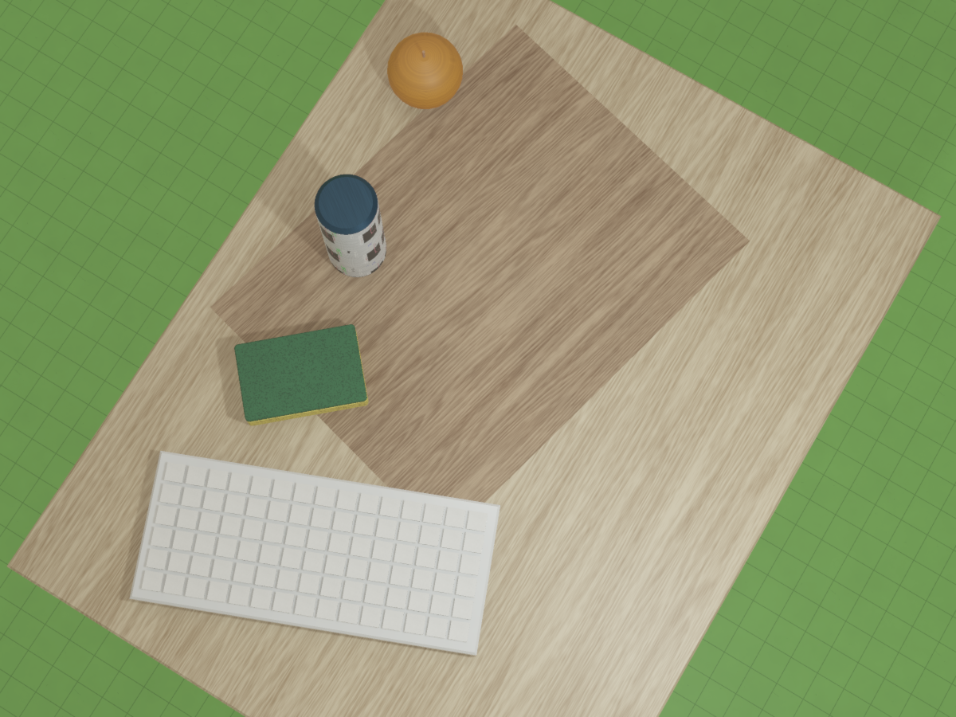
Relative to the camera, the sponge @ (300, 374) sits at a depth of 144 centimeters.
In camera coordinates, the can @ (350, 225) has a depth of 136 centimeters.
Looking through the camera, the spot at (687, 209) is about 151 centimeters away.
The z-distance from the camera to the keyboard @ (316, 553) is 142 centimeters.
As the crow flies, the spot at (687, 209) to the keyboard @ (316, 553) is 46 centimeters.
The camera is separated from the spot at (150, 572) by 141 centimeters.
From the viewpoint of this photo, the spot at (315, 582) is 141 centimeters away.
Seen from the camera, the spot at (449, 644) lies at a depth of 140 centimeters.
